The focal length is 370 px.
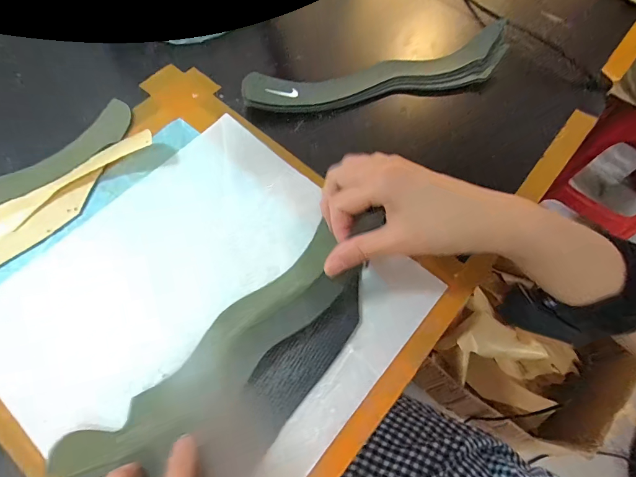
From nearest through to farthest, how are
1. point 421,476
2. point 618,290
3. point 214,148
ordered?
1. point 618,290
2. point 214,148
3. point 421,476

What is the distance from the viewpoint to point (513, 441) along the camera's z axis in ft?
2.141

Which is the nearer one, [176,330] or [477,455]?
[176,330]

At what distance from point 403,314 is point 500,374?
59.7cm

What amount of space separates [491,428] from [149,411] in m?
0.642

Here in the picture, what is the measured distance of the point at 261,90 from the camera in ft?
1.182

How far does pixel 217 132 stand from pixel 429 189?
215 mm

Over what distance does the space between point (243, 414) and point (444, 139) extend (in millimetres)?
535

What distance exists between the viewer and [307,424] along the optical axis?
24.9 cm

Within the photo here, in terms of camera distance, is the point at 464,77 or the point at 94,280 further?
the point at 464,77

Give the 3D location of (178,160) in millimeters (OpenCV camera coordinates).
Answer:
(-129, -72, 339)

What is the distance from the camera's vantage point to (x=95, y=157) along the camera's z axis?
0.331 meters

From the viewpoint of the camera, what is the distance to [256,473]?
0.231m

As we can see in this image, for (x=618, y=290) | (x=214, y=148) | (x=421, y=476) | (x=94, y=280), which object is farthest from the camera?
(x=421, y=476)

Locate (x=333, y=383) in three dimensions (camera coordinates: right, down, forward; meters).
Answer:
(0.011, 0.104, 0.263)

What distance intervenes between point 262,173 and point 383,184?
0.131 meters

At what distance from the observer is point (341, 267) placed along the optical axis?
257 millimetres

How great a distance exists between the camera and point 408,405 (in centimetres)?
46.1

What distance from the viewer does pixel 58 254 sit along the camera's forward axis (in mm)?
298

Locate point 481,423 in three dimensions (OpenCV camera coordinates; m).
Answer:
(0.302, 0.340, 0.675)

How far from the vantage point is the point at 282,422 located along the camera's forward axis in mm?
247

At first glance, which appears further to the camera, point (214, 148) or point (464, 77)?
point (464, 77)

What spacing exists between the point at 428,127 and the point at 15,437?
63.7cm
